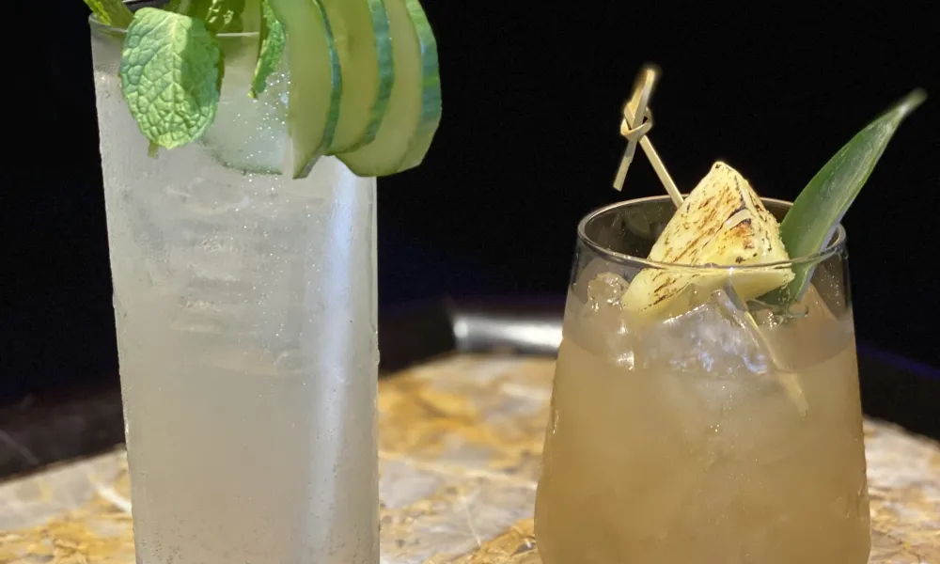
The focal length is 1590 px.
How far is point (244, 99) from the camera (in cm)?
40.7
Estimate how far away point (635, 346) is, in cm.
42.8
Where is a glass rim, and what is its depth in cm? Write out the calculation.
Position in the image: (657, 265)
Edges: (578, 235), (843, 250)
Apparent size = sqrt((843 - 578)^2 + (250 - 235)^2) = 265 px
True size: about 7.2 cm
Distance = focal length * true size / apparent size = 1590 * 7.2 / 265 = 43.2 cm
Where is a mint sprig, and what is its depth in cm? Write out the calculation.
Position in the image: (170, 75)
Edges: (161, 9), (178, 145)
Apparent size = sqrt((178 - 161)^2 + (145 - 9)^2) = 137 px
True size: about 3.4 cm
Distance = focal length * true size / apparent size = 1590 * 3.4 / 137 = 39.5 cm
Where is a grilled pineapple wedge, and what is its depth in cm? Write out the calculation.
Position in the image: (711, 241)
Edges: (628, 310), (763, 207)
Apparent size = sqrt((763 - 628)^2 + (310 - 207)^2) = 170 px
True size: about 4.5 cm
Distance = focal length * true size / apparent size = 1590 * 4.5 / 170 = 42.1 cm
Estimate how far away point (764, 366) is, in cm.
42.0
